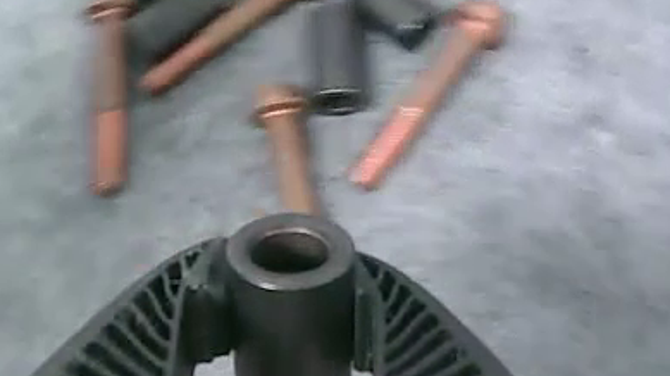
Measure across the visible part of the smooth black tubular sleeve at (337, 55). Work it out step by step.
Actual span ~ 1.9 cm
Endpoints: (309, 58), (366, 54)
Span in the image = sqrt((366 - 309)**2 + (58 - 54)**2) = 57 px
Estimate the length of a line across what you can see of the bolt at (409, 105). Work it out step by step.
Actual span ~ 7.3 cm
Endpoints: (350, 174), (496, 4)
Span in the image = sqrt((496 - 350)**2 + (174 - 4)**2) = 224 px
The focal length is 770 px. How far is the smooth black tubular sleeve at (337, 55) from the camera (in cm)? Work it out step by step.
Distance from the camera = focal length * actual span / span in the image = 770 * 1.9 / 57 = 25.7 cm
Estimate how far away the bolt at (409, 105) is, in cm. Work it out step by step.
Distance from the camera = focal length * actual span / span in the image = 770 * 7.3 / 224 = 25.1 cm
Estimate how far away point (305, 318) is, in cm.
11.4
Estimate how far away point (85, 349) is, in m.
0.10
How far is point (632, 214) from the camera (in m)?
0.23
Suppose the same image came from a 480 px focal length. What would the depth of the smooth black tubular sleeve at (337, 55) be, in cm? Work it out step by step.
Distance from the camera = focal length * actual span / span in the image = 480 * 1.9 / 57 = 16.0 cm
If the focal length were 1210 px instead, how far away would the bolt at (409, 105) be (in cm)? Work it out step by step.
Distance from the camera = focal length * actual span / span in the image = 1210 * 7.3 / 224 = 39.4 cm
